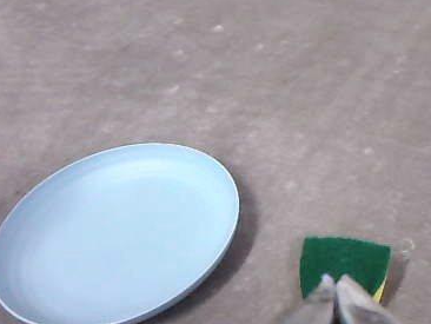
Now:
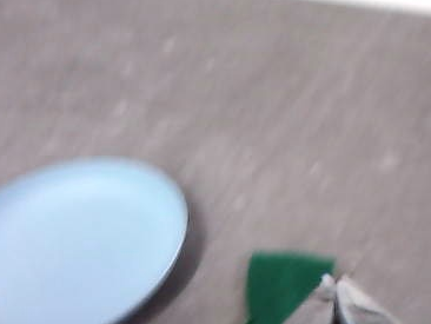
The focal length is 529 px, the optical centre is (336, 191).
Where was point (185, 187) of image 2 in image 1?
[236, 170]
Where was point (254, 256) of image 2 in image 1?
[307, 239]
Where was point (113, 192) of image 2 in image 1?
[167, 174]
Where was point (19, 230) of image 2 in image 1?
[76, 210]
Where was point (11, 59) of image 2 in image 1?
[66, 43]
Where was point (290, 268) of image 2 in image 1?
[345, 252]
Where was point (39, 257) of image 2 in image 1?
[96, 237]
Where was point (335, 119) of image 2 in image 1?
[387, 101]
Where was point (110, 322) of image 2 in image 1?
[166, 302]
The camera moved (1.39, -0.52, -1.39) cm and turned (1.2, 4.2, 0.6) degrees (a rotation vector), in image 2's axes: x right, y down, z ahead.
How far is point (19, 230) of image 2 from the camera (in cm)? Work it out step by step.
Match in image 1: (76, 210)
Lens distortion: small
Corrected for the turn = (76, 210) rotated by (-1.2, -4.2, -0.6) degrees = (26, 225)
Parallax in x = 26 − 19 = 7 px, too small to triangulate
Depth ≈ 47.2 cm
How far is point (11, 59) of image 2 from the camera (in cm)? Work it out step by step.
Match in image 1: (66, 43)
Lens distortion: small
Corrected for the turn = (66, 43) rotated by (-1.2, -4.2, -0.6) degrees = (15, 52)
Parallax in y = 52 − 59 = -7 px, too small to triangulate
Depth ≈ 70.6 cm
